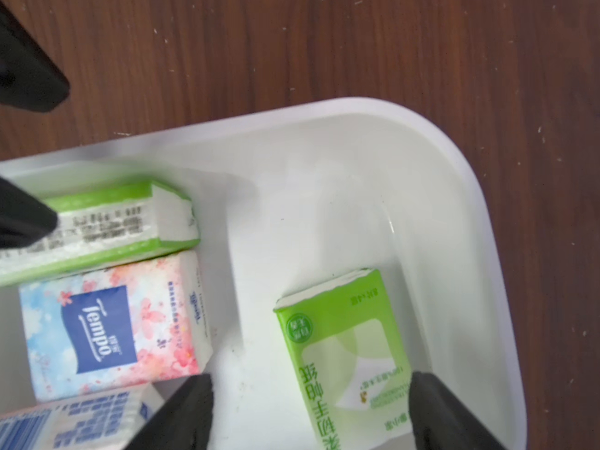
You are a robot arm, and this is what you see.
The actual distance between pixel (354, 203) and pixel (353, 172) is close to 0.017 m.
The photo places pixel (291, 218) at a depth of 0.177 m.
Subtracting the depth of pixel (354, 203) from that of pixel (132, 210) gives -0.064 m.
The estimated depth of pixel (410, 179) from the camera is 0.143 m.
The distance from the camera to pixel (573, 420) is 0.191 m.
